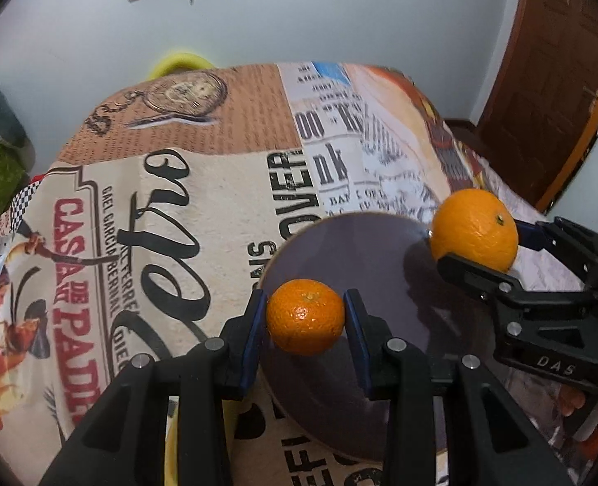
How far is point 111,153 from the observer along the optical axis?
0.735 ft

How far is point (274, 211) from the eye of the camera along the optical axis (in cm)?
22.9

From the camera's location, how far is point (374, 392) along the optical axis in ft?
0.211

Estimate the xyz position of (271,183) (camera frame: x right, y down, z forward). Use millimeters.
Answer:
(-28, -59, 247)

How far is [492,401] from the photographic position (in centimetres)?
4.6

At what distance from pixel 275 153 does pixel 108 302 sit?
0.226 meters

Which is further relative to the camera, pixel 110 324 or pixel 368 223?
pixel 368 223

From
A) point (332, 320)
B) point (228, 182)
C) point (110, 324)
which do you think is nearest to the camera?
point (332, 320)

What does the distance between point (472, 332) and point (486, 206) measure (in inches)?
3.93

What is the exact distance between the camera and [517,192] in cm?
122.9

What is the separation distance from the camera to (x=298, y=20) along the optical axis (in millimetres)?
782

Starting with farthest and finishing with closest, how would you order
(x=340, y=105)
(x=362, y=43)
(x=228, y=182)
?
(x=362, y=43), (x=340, y=105), (x=228, y=182)

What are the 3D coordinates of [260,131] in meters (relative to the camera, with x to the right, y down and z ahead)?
(-0.049, -0.137, 0.289)

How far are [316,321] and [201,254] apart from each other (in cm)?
12.9

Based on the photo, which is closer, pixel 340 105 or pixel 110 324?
pixel 110 324

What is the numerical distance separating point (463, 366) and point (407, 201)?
0.203 m

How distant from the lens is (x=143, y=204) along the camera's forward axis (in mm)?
203

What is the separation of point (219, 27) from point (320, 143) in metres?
0.937

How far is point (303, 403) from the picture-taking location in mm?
117

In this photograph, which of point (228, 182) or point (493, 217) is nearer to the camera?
point (493, 217)

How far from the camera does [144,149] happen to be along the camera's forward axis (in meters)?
0.235

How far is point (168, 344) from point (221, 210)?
0.125 m

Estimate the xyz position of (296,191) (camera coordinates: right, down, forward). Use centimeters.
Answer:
(-0.3, -5.0, 24.4)
